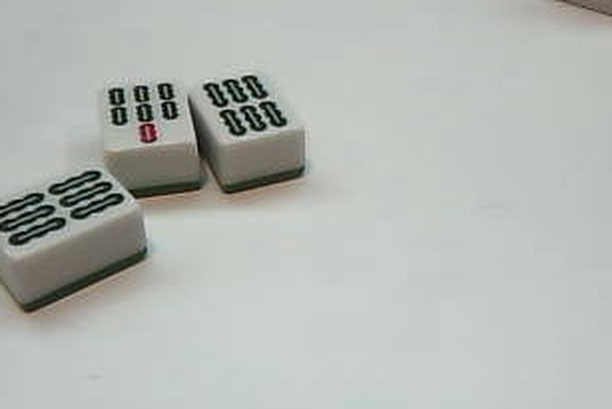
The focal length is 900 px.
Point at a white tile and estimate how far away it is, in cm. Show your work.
Pixel: (60, 234)
Edges: (39, 184), (87, 285)
Size in pixels = √((87 - 39)² + (285 - 184)²) = 112 px
True size ≈ 3.8 cm
Distance from the camera = focal length × true size / size in pixels = 900 × 3.8 / 112 = 30.5 cm
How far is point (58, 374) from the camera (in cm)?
26.3
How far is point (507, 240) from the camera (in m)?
0.31
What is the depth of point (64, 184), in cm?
30.0
